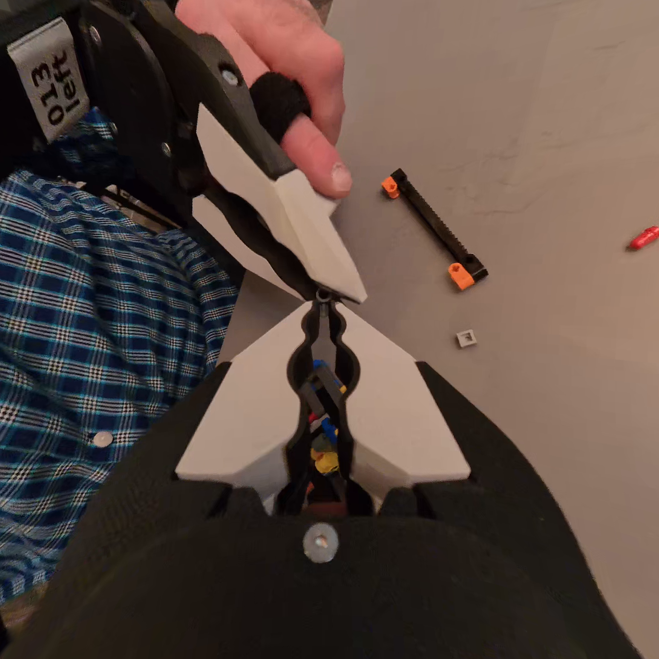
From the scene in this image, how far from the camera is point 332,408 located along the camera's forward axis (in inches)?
7.66

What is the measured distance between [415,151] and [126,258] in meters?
0.250

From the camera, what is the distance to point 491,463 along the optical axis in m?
0.066

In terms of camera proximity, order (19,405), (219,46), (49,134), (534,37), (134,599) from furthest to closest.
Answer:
(534,37) → (19,405) → (49,134) → (219,46) → (134,599)

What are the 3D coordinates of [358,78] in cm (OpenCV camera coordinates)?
(2.5, -22.4, 27.4)

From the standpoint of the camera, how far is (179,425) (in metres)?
0.073

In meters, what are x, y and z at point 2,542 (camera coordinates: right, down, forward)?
(-0.218, 0.142, 0.197)

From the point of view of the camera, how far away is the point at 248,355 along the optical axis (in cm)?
9.6

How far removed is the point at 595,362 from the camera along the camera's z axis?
0.459 feet

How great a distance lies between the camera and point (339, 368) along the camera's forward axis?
112mm

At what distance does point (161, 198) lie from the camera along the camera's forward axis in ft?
1.545

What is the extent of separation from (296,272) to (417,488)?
0.119 m

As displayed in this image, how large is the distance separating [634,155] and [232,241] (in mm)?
205

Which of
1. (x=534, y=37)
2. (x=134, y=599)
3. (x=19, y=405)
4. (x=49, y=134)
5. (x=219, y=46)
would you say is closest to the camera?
(x=134, y=599)

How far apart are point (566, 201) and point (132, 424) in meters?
0.297

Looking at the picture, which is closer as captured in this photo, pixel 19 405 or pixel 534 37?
pixel 19 405

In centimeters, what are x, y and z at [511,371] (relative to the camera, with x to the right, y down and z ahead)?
(9.2, 2.2, 15.6)

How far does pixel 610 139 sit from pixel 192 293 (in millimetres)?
323

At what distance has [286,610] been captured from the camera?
0.137ft

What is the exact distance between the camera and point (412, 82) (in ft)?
0.785

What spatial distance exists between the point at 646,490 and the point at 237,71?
22.5 cm

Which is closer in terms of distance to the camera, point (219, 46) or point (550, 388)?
point (219, 46)

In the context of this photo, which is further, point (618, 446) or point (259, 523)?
point (618, 446)
